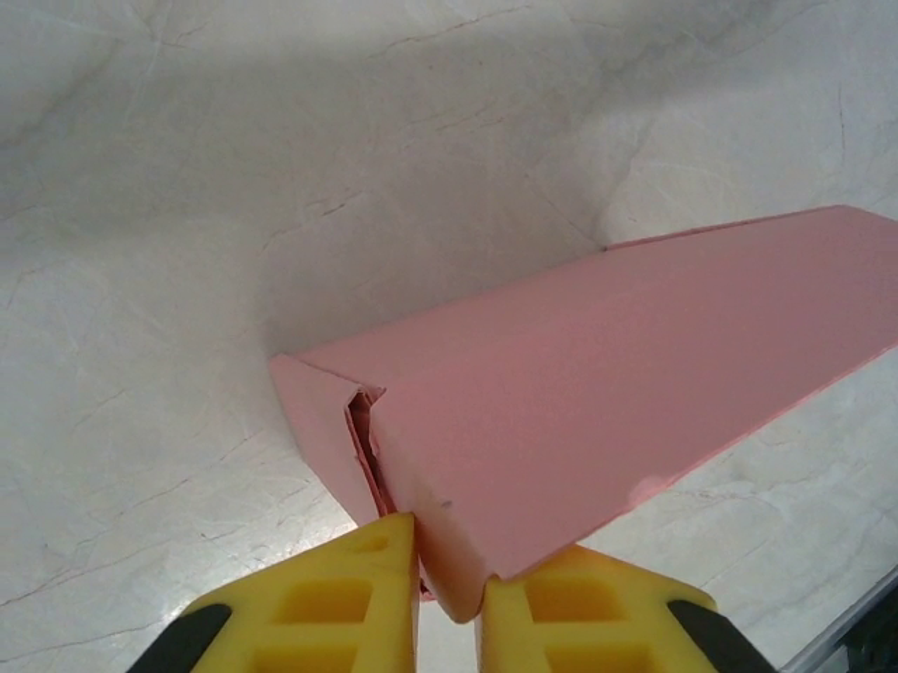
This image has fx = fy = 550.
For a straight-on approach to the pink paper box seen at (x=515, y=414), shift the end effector 1.1 centimeters to the right and 2.1 centimeters up.
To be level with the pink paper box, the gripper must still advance 0.8 centimeters.
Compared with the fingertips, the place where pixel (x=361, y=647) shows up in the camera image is lower.
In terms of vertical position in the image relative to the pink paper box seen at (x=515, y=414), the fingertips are further down.
